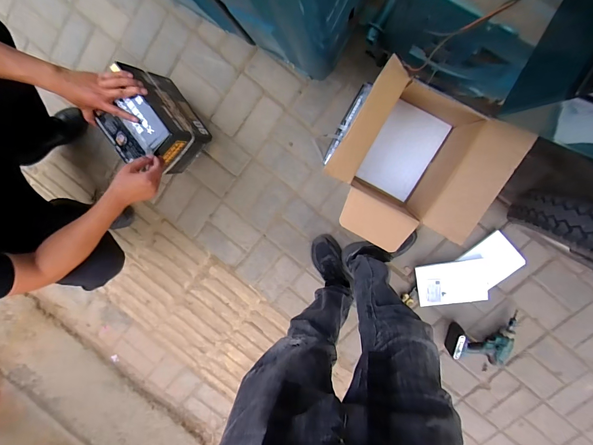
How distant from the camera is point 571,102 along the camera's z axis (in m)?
0.72

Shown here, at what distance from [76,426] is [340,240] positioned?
1.40 meters

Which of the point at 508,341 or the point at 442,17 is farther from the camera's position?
the point at 508,341

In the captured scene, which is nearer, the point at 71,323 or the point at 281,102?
the point at 281,102

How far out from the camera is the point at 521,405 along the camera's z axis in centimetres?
108.0

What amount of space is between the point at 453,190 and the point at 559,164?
45.1cm

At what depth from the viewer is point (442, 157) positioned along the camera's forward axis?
2.369 ft

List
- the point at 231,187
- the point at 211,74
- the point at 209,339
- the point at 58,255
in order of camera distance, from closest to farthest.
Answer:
the point at 58,255, the point at 211,74, the point at 231,187, the point at 209,339

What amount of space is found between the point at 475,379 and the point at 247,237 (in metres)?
0.97

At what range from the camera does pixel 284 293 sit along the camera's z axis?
1153 mm

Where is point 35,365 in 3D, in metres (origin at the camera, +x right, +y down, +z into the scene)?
(-1.142, 0.626, 1.321)

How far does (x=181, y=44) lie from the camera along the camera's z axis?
100.7 cm

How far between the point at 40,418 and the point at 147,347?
1.834ft

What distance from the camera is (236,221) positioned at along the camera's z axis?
1.11m

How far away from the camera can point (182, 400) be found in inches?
52.05

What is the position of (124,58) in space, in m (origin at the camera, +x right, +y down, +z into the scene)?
(-0.589, -0.561, 1.033)

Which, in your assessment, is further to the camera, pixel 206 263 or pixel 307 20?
pixel 206 263

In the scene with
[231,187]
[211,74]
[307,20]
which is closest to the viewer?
[307,20]

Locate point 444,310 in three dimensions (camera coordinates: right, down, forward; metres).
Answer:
(0.519, 0.310, 1.057)

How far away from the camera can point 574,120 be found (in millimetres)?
761

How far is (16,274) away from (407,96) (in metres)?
0.97

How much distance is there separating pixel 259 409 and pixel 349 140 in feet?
1.57

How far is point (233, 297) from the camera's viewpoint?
1195mm
